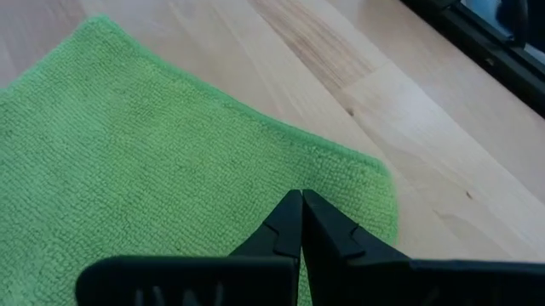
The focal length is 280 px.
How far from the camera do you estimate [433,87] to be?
6.37 inches

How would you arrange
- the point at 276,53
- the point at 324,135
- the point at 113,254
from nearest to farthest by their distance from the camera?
1. the point at 113,254
2. the point at 324,135
3. the point at 276,53

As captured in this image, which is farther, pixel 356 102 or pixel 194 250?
pixel 356 102

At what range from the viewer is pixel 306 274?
0.377 feet

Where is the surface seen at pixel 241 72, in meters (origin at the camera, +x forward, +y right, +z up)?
(0.161, -0.020, 0.049)

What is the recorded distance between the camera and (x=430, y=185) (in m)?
0.14

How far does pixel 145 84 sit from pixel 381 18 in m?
0.16

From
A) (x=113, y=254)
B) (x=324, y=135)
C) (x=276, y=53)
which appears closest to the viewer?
(x=113, y=254)

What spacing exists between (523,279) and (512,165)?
0.14m

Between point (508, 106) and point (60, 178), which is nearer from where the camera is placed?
point (60, 178)

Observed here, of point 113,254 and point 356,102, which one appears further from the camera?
point 356,102

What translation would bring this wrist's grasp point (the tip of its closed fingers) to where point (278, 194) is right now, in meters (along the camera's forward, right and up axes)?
(0.021, -0.009, 0.001)

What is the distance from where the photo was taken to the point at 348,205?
128 mm

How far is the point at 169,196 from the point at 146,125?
42 millimetres

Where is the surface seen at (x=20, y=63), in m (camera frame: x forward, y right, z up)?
(0.158, -0.148, 0.054)

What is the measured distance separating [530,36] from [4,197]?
30.2 centimetres

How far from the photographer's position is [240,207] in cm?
12.7

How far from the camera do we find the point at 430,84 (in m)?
0.16

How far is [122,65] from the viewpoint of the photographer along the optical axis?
160 mm

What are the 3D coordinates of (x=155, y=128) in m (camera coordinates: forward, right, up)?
(0.143, -0.062, 0.014)

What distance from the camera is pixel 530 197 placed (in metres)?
0.14

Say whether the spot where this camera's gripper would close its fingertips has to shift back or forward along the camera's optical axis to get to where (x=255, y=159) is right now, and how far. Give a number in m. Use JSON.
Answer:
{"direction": "forward", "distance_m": 0.028}

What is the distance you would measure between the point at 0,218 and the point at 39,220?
0.02m

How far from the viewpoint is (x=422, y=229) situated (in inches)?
4.96

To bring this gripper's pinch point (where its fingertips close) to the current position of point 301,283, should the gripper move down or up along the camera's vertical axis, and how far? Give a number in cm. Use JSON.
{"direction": "down", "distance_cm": 3.4}

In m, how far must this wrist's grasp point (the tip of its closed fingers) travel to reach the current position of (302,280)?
0.03

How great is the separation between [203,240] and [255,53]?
0.369 feet
